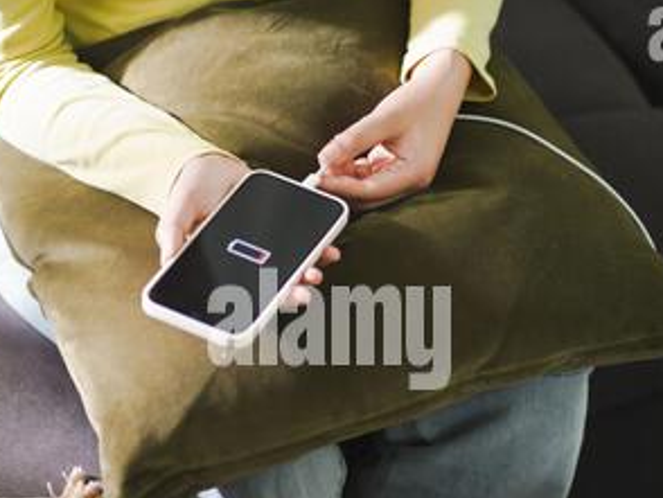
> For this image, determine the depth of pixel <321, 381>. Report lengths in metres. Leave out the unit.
1.29
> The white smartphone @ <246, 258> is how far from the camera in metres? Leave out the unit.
1.30
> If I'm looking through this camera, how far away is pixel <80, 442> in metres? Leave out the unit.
1.38
